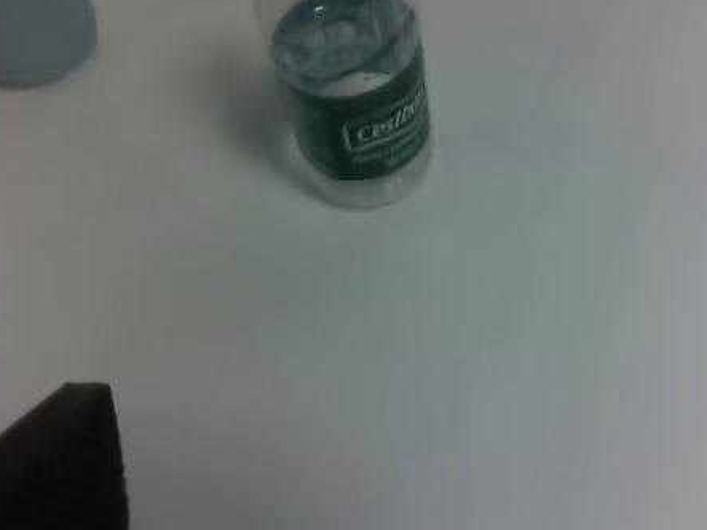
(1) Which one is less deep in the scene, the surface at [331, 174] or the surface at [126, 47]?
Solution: the surface at [331, 174]
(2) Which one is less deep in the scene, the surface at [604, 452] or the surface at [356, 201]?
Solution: the surface at [604, 452]
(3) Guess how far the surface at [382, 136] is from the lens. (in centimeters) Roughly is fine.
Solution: around 37 cm
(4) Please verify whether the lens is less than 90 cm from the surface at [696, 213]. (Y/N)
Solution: Y
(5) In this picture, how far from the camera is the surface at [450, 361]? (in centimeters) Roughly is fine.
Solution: around 37 cm
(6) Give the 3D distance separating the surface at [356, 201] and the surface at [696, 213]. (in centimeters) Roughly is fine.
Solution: around 14 cm
